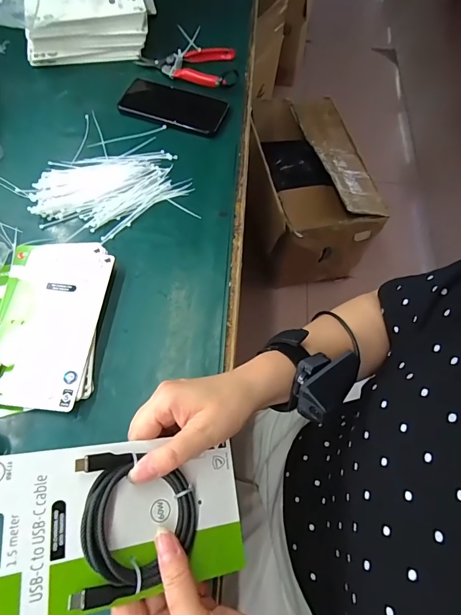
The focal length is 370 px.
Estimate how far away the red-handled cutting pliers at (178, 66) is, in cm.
60.4
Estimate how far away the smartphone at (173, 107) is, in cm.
55.8
